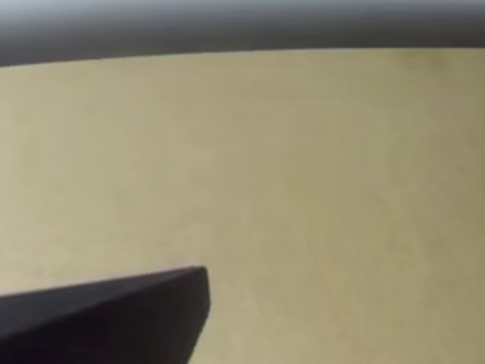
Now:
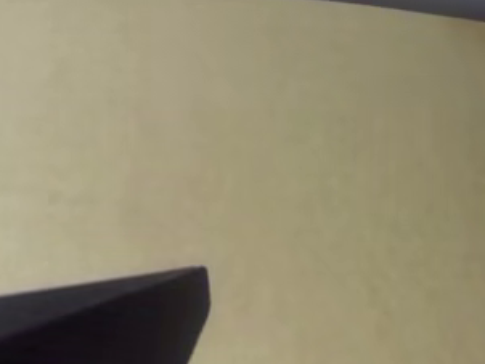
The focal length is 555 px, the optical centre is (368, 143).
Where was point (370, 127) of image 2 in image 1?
[339, 164]
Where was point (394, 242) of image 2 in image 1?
[371, 270]
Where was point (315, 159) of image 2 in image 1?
[290, 201]
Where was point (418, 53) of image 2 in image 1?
[380, 86]
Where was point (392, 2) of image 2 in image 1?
[360, 30]
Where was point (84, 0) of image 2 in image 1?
[63, 75]
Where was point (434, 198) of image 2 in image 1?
[406, 223]
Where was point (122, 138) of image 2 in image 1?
[113, 202]
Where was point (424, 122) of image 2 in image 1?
[391, 152]
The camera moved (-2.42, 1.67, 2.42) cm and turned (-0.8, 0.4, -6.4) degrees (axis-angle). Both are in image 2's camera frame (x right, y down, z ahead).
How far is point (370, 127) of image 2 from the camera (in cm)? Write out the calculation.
Same point in image 1: (339, 164)
Lens distortion: small
Corrected for the turn = (339, 164) rotated by (0.8, -0.4, 6.4) degrees = (333, 153)
Parallax in x = 333 - 370 = -37 px
Pixels from centre = 333 - 368 = -35 px
Depth = (focal length × move right - pixels from centre × move ahead) / parallax = (555 × (-2.42) - (-35) × 2.42) / (-37) = (-1343.1 - (-84.7)) / (-37) = -1258.4 / (-37) = 34.0 cm
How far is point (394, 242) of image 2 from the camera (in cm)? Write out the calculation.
Same point in image 1: (371, 270)
Lens distortion: small
Corrected for the turn = (371, 270) rotated by (0.8, -0.4, 6.4) degrees = (353, 261)
Parallax in x = 353 - 394 = -41 px
Pixels from centre = 353 - 368 = -15 px
Depth = (focal length × move right - pixels from centre × move ahead) / parallax = (555 × (-2.42) - (-15) × 2.42) / (-41) = (-1343.1 - (-36.3)) / (-41) = -1306.8 / (-41) = 31.9 cm
